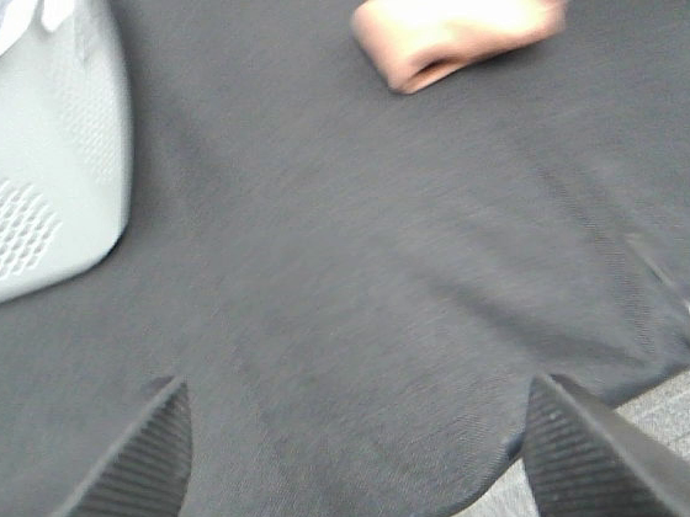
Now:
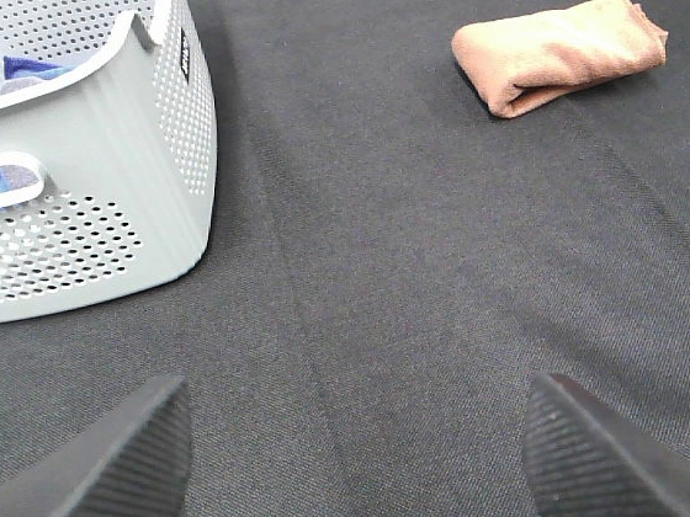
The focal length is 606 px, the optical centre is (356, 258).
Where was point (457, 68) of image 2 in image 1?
[358, 46]
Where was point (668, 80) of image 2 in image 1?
[555, 54]
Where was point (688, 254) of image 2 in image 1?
[571, 213]
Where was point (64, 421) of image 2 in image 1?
out of view
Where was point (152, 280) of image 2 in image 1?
[70, 269]
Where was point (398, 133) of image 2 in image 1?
[307, 111]
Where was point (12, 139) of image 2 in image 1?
out of view
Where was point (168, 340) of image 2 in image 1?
[89, 328]
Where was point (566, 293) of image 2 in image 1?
[467, 256]
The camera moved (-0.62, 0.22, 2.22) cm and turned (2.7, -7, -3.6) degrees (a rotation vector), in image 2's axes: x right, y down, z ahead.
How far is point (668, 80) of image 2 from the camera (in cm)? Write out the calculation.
Match in image 1: (555, 54)
Lens distortion: small
Without the rotation = (555, 54) rotated by (-2.7, 7, 3.6) degrees = (649, 92)
Shift in x = 649 - 668 = -19 px
Pixels from centre = 649 - 356 = 293 px
Depth = (focal length * move right - pixels from centre * move ahead) / shift = (606 * (-0.62) - 293 * 2.22) / (-19) = (-375.72 - 650.46) / (-19) = -1026.18 / (-19) = 54.0 cm
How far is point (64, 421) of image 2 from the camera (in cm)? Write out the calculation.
Match in image 1: out of view, so can't triangulate
Depth by eye ≈ 39.7 cm
